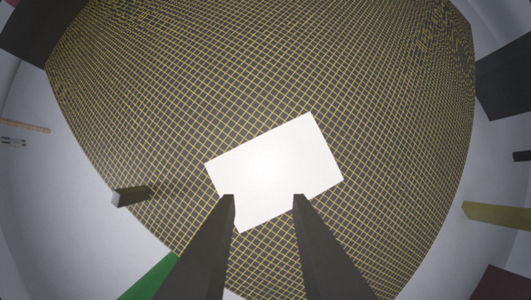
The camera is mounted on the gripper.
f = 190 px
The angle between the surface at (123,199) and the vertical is 0°.
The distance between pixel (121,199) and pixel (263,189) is 16.1 centimeters.
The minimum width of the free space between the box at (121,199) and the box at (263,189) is 10.4 centimeters.
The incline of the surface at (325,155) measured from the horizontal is 0°.
